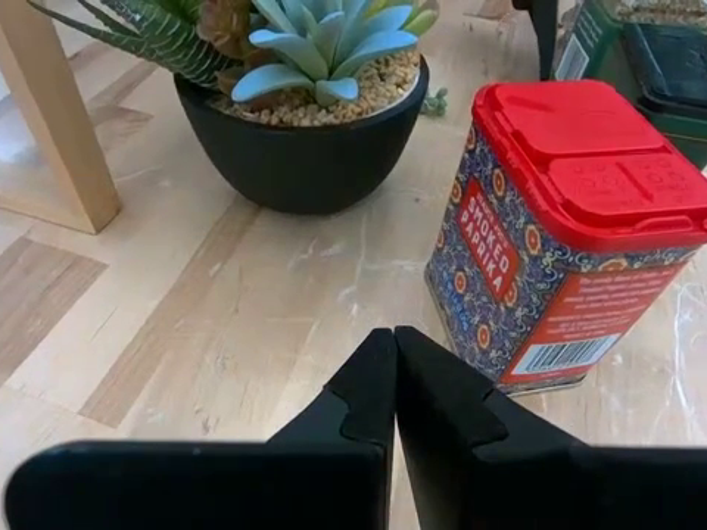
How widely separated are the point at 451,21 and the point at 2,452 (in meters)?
0.38

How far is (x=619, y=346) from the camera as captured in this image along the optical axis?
181 millimetres

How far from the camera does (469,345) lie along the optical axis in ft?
0.53

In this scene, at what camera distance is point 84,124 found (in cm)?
17.2

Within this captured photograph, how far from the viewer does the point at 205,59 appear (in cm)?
15.8

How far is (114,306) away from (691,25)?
9.94 inches

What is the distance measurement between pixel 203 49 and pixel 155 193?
84mm

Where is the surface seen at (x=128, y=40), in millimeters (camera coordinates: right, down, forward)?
(-70, -70, 146)

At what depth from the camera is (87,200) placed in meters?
0.19

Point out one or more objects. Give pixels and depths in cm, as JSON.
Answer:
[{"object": "red smoked paprika tin", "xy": [569, 234], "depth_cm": 10.8}]

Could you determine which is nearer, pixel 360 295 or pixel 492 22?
pixel 360 295

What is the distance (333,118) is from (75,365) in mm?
122

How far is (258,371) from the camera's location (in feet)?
0.54

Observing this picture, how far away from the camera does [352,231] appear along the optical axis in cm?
20.9

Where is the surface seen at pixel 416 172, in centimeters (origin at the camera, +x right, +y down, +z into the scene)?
(3.1, -4.6, 23.9)

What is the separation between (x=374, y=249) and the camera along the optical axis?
0.20 meters

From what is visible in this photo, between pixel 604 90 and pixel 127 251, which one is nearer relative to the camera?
pixel 604 90

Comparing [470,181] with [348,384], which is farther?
[470,181]
